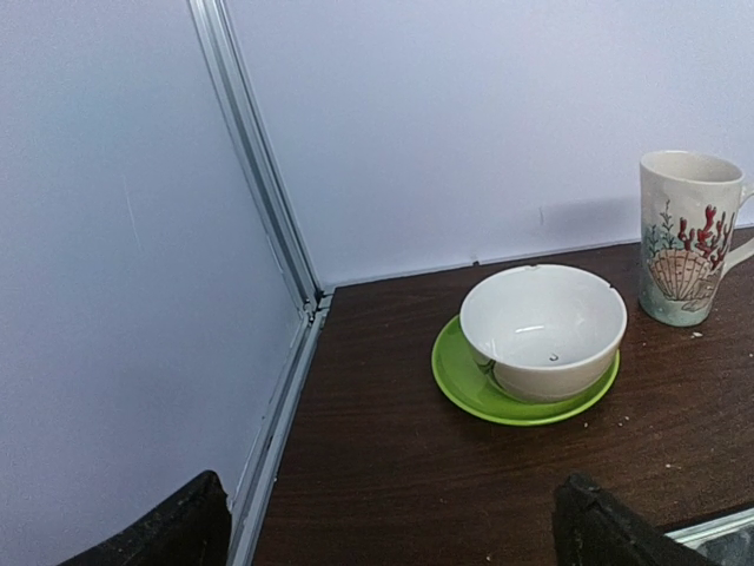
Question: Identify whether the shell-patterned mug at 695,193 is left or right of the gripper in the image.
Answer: Right.

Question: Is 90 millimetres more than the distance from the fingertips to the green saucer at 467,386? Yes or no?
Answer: No.

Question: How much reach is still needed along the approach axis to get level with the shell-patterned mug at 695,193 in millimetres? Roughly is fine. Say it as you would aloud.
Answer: One hundred seventy-one millimetres.

